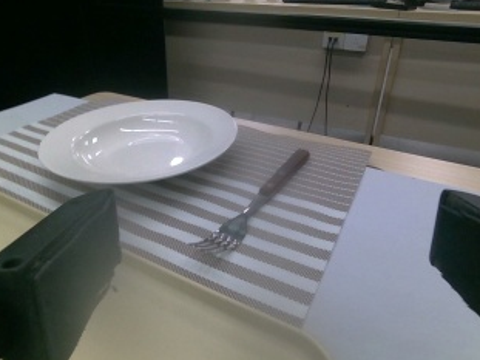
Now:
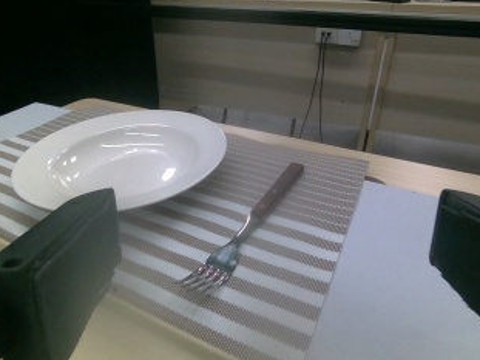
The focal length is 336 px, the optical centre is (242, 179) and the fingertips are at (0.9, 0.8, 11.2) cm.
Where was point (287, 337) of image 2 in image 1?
[292, 294]
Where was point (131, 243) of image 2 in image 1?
[147, 214]
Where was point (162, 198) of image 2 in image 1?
[176, 173]
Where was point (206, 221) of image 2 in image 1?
[217, 197]
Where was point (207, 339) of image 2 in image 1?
[219, 291]
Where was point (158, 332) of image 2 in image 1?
[174, 285]
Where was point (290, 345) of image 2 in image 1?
[294, 300]
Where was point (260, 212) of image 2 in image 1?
[267, 191]
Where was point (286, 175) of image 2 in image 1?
[292, 160]
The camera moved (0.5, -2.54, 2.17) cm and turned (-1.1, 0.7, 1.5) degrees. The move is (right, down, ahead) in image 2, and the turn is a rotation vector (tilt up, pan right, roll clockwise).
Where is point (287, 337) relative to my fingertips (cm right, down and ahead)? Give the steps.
In image 1: (292, 294)
Lens distortion: small
Corrected for the turn = (292, 294) rotated by (1.1, -0.7, -1.5) degrees = (290, 285)
Parallax in y = 285 − 337 = -52 px
Pixels from centre = 285 − 179 = 106 px
Depth = (focal length × move down − pixels from centre × move ahead) ÷ parallax = (336 × (-2.54) − 106 × 2.17) ÷ (-52) = (-853.44 − 230.02) ÷ (-52) = -1083.46 ÷ (-52) = 20.8 cm
Right of the camera = (x − centre x) × depth ÷ focal length = (287 − 242) × 20.8 ÷ 336 = 2.8 cm
Down from the camera = (y − centre y) × depth ÷ focal length = (337 − 179) × 20.8 ÷ 336 = 9.8 cm
From the fingertips = (right, down, depth) − fingertips = (2.8, 9.8, 20.8) − (0.9, 0.8, 11.2) = (1.9, 9.0, 9.6) cm
Between the fingers? no
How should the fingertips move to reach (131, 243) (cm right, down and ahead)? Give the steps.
In image 1: (147, 214)
Lens distortion: small
Corrected for the turn = (147, 214) rotated by (1.1, -0.7, -1.5) degrees = (144, 210)
Parallax in y = 210 − 243 = -33 px
Pixels from centre = 210 − 179 = 31 px
Depth = (focal length × move down − pixels from centre × move ahead) ÷ parallax = (336 × (-2.54) − 31 × 2.17) ÷ (-33) = (-853.44 − 67.27) ÷ (-33) = -920.71 ÷ (-33) = 27.9 cm
Right of the camera = (x − centre x) × depth ÷ focal length = (131 − 242) × 27.9 ÷ 336 = -9.2 cm
Down from the camera = (y − centre y) × depth ÷ focal length = (243 − 179) × 27.9 ÷ 336 = 5.3 cm
From the fingertips = (right, down, depth) − fingertips = (-9.2, 5.3, 27.9) − (0.9, 0.8, 11.2) = (-10.1, 4.5, 16.7) cm
Between the fingers? no
